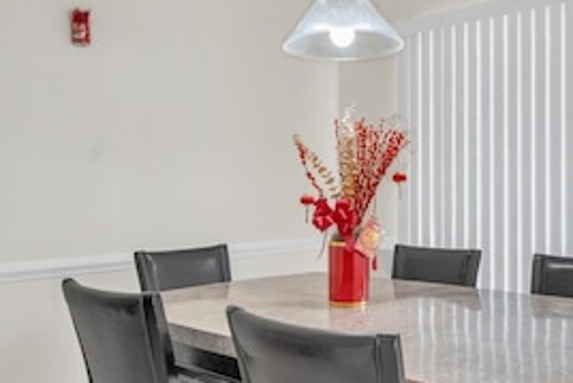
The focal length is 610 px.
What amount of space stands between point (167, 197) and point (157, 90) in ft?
1.86

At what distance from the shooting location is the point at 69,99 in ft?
10.2

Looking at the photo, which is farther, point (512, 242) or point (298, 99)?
point (298, 99)

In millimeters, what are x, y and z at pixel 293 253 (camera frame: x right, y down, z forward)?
(72, 404, 4032)

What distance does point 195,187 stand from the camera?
11.7 feet

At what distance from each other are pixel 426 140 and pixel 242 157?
1121 millimetres

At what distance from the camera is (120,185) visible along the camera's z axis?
10.7 ft

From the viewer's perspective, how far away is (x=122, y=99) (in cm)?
328

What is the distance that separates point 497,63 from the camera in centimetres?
330

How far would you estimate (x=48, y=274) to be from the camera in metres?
3.01

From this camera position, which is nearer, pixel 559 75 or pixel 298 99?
pixel 559 75

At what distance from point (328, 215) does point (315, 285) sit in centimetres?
62

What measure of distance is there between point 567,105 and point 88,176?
240 centimetres

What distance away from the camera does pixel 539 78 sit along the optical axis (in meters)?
3.09

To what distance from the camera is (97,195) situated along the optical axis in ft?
10.4

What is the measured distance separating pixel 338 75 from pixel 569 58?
173 centimetres

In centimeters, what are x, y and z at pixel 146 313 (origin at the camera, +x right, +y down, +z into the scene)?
(-32, 29, 154)

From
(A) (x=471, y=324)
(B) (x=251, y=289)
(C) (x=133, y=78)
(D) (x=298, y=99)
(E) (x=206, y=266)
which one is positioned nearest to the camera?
(A) (x=471, y=324)

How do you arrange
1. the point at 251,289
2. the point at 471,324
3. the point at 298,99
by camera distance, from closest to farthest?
1. the point at 471,324
2. the point at 251,289
3. the point at 298,99

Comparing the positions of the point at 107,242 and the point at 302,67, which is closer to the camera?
the point at 107,242

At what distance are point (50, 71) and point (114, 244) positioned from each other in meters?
0.86

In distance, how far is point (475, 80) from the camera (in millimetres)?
3414

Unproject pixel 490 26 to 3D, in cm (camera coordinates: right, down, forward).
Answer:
(116, -94, 334)
